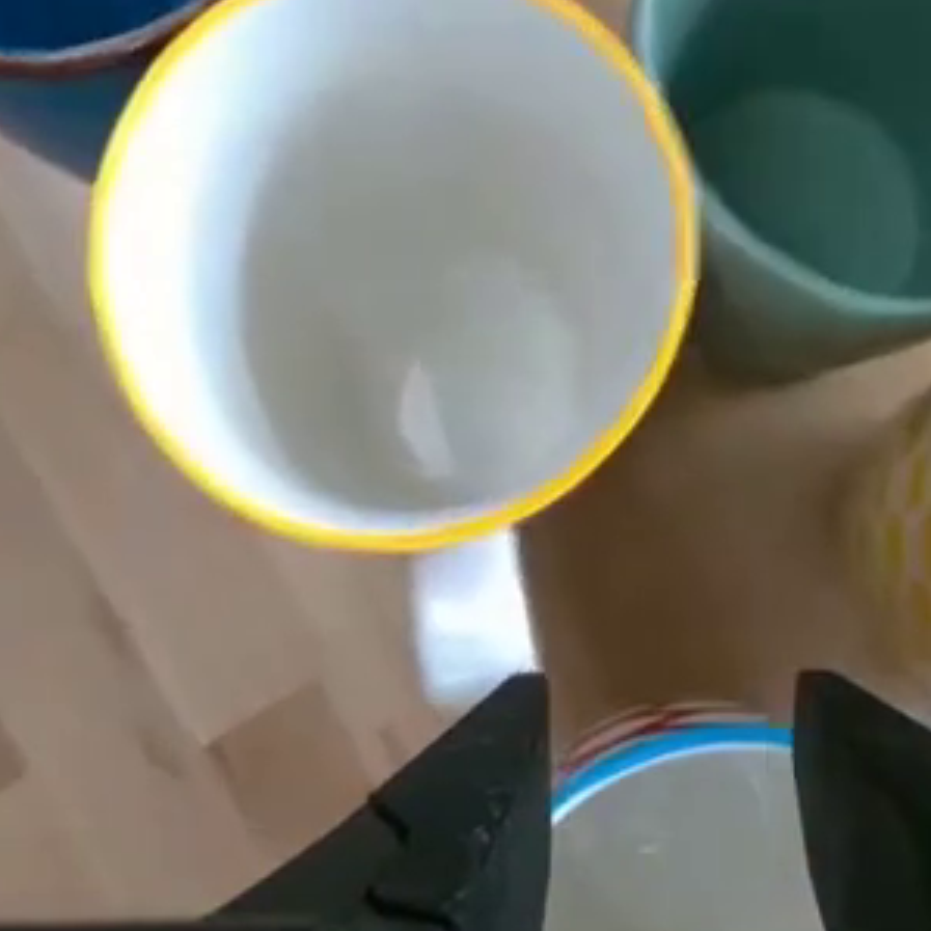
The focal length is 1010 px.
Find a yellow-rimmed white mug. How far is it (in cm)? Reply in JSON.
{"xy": [456, 372], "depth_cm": 24.6}
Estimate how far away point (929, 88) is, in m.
0.219
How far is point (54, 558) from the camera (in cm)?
28.7
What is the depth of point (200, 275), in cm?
16.2
